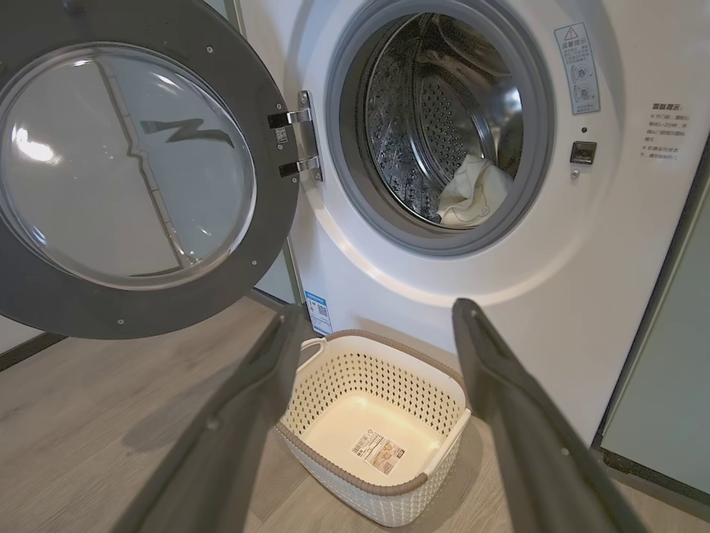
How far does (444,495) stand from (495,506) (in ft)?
0.246

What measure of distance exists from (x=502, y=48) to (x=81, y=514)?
2.987 ft

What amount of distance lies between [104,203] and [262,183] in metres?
0.199

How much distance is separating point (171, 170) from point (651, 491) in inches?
32.58

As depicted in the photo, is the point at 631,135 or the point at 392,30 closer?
the point at 631,135

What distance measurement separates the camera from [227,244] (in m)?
0.558

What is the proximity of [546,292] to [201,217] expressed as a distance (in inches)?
18.83

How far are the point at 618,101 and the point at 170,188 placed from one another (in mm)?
521

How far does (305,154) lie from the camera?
592 millimetres

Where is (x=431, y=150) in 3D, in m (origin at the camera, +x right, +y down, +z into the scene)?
(0.149, -0.224, 0.694)

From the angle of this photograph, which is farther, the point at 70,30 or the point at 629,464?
the point at 629,464

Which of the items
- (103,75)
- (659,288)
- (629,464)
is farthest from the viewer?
(629,464)

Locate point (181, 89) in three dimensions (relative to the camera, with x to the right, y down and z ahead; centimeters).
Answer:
(-21.2, -21.6, 45.1)

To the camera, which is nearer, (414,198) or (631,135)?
(631,135)

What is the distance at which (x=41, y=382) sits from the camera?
3.012 feet

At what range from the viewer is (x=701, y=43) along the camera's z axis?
0.244 meters

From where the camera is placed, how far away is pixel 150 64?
1.393 ft

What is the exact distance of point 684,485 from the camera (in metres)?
0.435

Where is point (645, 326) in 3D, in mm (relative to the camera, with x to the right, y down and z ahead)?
(322, 67, 373)

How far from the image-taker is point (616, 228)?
0.346 m

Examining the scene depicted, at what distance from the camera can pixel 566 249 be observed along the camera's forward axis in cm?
40.1

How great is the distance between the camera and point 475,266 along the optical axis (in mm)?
507

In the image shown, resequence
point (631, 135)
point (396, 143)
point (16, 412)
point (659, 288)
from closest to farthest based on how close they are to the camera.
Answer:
point (631, 135)
point (659, 288)
point (396, 143)
point (16, 412)
